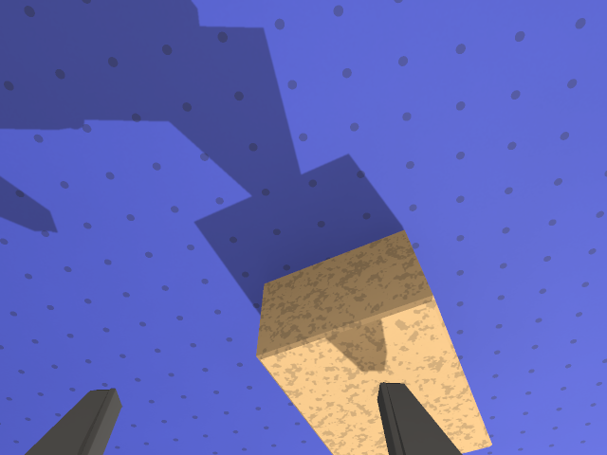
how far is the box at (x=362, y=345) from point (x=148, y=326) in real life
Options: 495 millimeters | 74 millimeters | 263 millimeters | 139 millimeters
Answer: 74 millimeters
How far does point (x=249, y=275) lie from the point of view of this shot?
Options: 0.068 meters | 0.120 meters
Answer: 0.120 meters
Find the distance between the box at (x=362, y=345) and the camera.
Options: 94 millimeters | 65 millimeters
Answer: 94 millimeters
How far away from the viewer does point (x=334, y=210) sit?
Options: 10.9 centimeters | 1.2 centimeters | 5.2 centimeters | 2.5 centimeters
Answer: 10.9 centimeters
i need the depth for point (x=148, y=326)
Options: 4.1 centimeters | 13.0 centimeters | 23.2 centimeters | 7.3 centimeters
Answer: 13.0 centimeters
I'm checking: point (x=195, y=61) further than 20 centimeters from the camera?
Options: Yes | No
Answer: No
